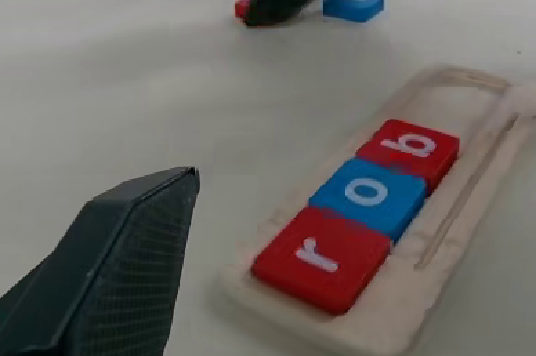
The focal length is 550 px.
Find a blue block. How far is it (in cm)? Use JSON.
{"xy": [355, 6], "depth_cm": 35.9}
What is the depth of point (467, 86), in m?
0.287
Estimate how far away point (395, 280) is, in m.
0.173
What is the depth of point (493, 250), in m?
0.189
